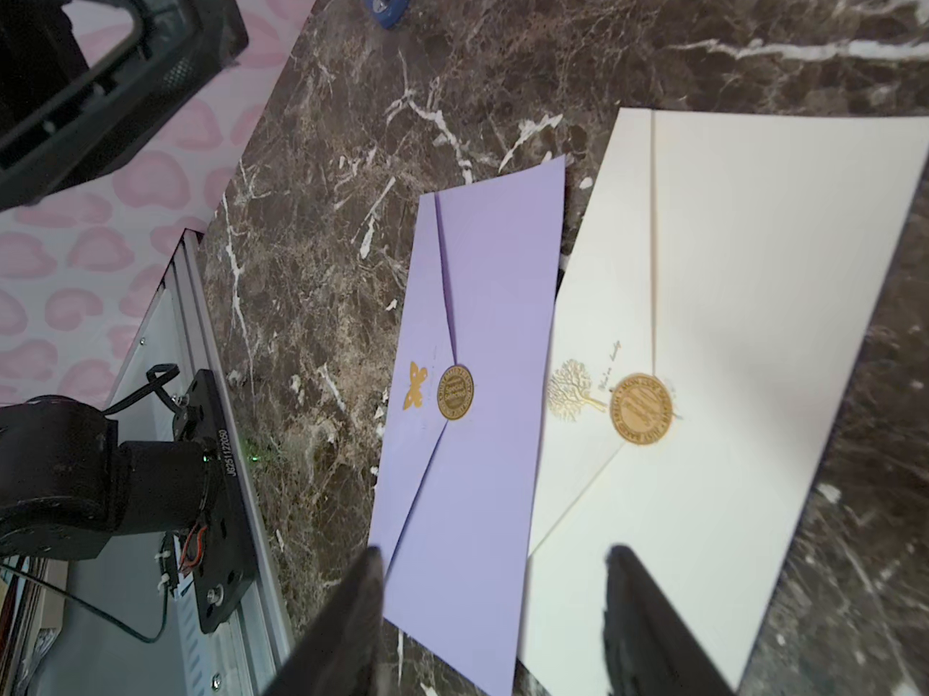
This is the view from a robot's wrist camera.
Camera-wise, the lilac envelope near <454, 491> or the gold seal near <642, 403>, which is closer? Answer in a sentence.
Depth-wise, of the lilac envelope near <454, 491> and the gold seal near <642, 403>, the nearer is the gold seal.
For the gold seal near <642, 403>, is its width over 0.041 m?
no
